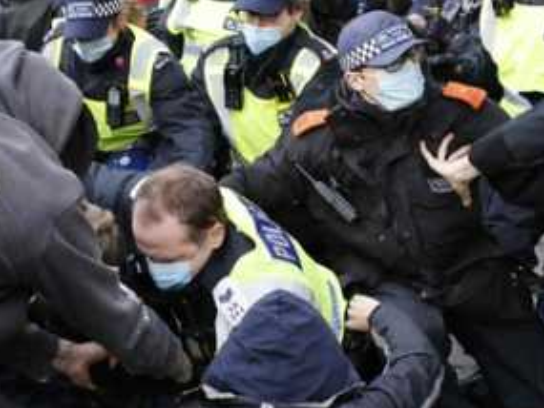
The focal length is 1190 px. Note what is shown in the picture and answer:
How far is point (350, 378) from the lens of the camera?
107 inches

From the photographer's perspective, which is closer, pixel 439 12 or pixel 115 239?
pixel 115 239

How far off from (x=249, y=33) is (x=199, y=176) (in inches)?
73.5

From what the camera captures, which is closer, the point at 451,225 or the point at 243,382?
the point at 243,382

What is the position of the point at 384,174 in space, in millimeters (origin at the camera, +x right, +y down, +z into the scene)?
(344, -90, 3690)

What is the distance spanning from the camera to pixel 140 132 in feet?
16.2

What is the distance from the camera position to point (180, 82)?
4.92 meters

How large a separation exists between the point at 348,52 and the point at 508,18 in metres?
2.41

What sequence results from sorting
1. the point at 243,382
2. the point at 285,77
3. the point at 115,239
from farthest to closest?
the point at 285,77
the point at 115,239
the point at 243,382

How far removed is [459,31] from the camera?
818 centimetres

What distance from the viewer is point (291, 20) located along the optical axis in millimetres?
4890

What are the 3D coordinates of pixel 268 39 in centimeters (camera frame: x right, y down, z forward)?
(-2, -67, 487)

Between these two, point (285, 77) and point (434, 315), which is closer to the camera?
point (434, 315)

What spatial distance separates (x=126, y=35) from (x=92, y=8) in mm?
225

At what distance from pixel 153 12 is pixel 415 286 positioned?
4.92 meters

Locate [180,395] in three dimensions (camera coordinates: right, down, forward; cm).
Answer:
(-24, 51, 314)

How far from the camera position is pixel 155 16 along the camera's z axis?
785 centimetres

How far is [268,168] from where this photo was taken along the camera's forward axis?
3.89 metres

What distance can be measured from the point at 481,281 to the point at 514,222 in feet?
1.82

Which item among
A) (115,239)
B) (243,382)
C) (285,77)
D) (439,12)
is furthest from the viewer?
(439,12)

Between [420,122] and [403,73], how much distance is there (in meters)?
0.17

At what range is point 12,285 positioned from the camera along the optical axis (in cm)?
230

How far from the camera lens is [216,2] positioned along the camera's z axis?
6.64m
